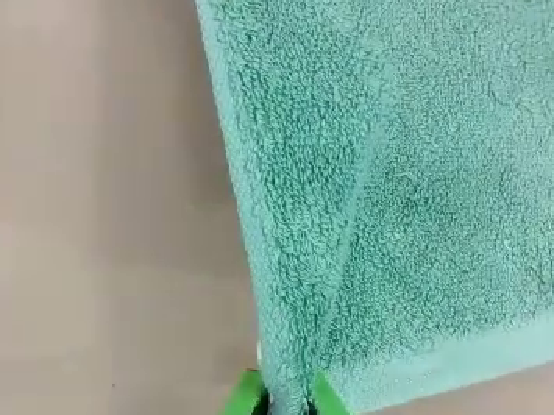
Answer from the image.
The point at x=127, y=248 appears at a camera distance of 18.9 cm.
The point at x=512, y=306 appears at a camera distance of 19.9 cm.
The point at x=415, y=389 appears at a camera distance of 20.0 cm.
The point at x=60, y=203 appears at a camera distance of 18.3 cm.
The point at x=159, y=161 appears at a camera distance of 18.5 cm.
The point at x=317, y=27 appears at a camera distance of 16.9 cm.
